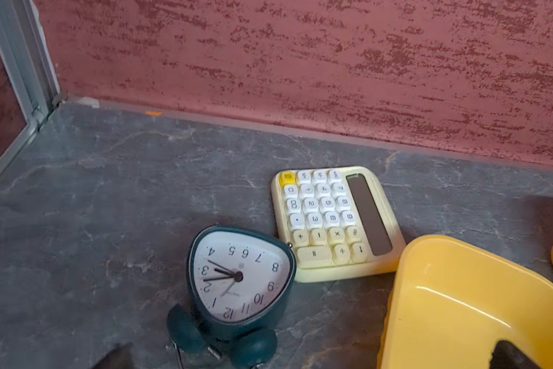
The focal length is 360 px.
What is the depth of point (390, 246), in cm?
35.8
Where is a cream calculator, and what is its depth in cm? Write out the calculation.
Position in the image: (332, 208)
Opposite edges: (278, 230), (392, 212)
Span in pixels = √((392 - 278)² + (230 - 212)²) = 115 px
Real span ≈ 12.6 cm
Distance from the camera = focal length · real span / span in pixels = 360 · 12.6 / 115 = 39.4 cm
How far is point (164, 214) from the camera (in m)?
0.365
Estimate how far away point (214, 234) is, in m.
0.292
